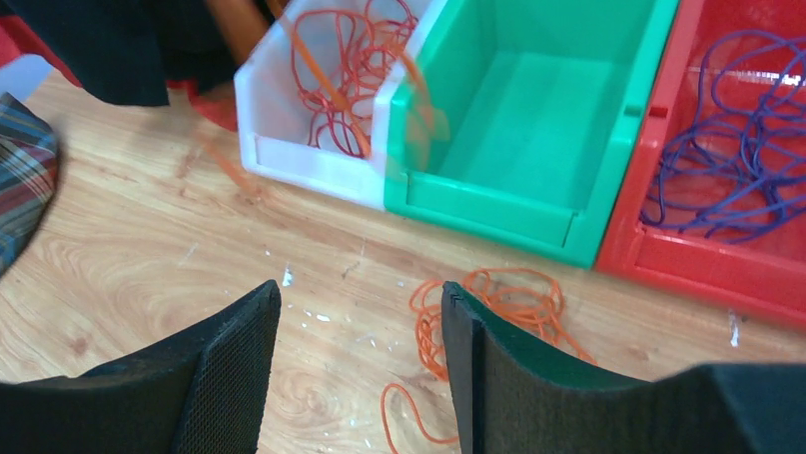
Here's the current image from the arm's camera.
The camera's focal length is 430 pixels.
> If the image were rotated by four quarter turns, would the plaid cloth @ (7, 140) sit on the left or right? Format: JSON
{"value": "left"}
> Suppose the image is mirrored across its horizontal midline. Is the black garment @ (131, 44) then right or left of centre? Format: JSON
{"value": "left"}
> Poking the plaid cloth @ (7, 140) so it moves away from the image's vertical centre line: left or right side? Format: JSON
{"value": "right"}
